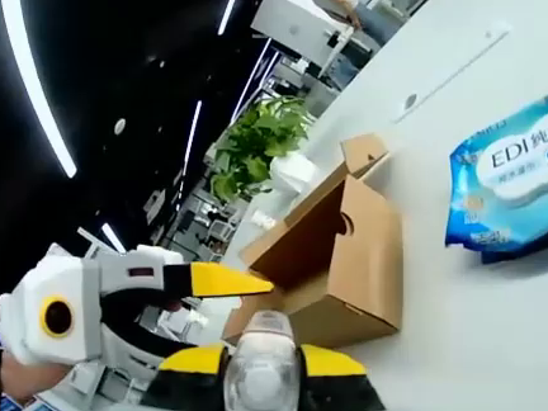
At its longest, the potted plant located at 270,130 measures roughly 39 centimetres.
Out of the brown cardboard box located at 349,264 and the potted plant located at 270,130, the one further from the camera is the potted plant.
